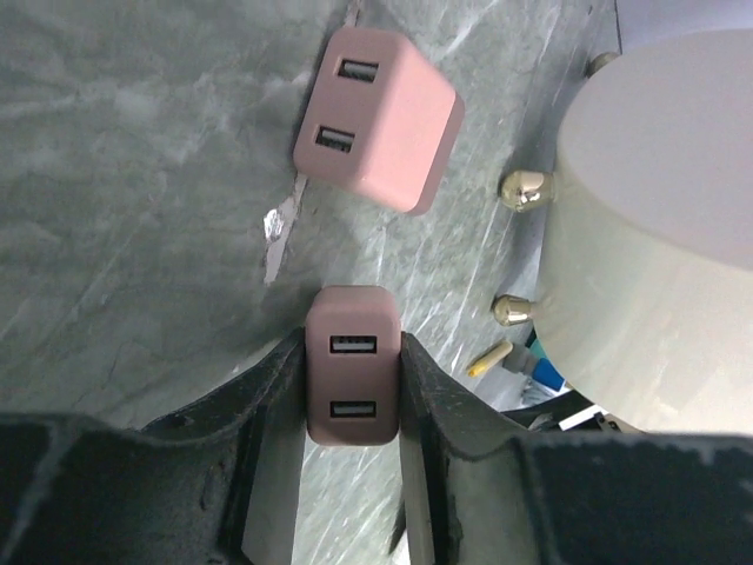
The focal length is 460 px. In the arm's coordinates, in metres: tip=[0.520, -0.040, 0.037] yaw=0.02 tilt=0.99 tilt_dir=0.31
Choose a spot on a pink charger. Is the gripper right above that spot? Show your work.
Pink charger: at (351, 383)
Where the gripper would land: (309, 310)
Error right in the picture: about -0.019 m, after correcting for the viewing angle (in raw pixels, the point is right of the landing spot)
Error up in the picture: about 0.000 m
Picture right, in the arm's axes = (cos(yaw), sin(yaw)) = (cos(0.02), sin(0.02)) = (1.000, 0.020)
Picture up, in the arm's axes = (-sin(yaw), cos(yaw)) = (-0.020, 1.000)
Move = error right * picture right + error up * picture up = -0.019 * (1.000, 0.020) + 0.000 * (-0.020, 1.000) = (-0.019, 0.000) m
Target = tip + move = (0.520, -0.040) + (-0.019, 0.000) = (0.501, -0.040) m
Length of the move = sqrt((-0.019)^2 + 0.000^2) = 0.019 m
Lined up (within 0.02 m)? 0.019 < 0.02, so yes
